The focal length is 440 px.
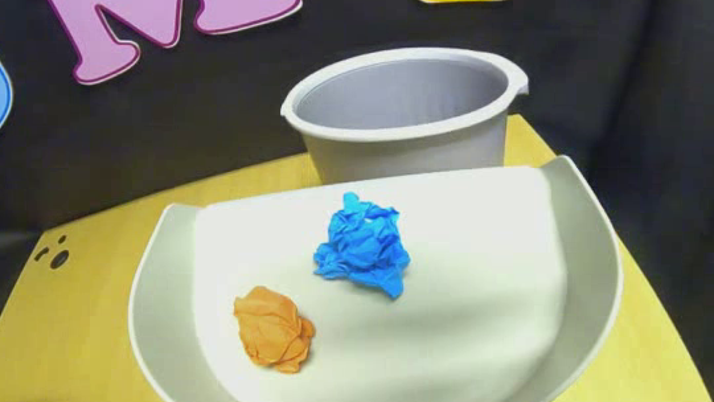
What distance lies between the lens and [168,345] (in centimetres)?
15.5

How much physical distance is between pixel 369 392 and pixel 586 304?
9.6 centimetres

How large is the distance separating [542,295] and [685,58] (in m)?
0.67

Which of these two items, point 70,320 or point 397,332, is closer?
point 397,332

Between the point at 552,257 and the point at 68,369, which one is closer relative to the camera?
the point at 552,257

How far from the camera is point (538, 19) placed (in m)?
0.56

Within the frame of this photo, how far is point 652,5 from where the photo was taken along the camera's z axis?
52.5 cm

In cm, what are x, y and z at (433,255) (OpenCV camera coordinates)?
(3.4, 2.7, 18.6)

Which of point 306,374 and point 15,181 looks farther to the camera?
point 15,181

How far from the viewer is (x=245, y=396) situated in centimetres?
15.5

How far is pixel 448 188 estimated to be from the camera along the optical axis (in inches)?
7.85

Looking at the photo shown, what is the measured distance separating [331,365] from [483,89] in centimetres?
35.3

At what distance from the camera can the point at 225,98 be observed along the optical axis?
60.3 centimetres

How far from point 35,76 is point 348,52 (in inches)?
18.56

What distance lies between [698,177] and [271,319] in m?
0.74

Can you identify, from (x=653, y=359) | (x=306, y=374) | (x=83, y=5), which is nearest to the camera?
(x=306, y=374)

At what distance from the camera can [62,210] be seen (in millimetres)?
678

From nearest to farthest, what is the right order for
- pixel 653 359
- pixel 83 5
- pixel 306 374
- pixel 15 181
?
pixel 306 374 < pixel 653 359 < pixel 83 5 < pixel 15 181

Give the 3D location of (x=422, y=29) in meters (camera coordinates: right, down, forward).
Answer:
(0.091, -0.286, 0.567)

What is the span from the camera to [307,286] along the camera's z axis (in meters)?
0.19

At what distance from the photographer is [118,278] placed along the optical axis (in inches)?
22.03

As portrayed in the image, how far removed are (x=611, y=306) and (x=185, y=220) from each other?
198 mm

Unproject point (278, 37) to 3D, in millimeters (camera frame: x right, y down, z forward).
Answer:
(-108, -262, 545)
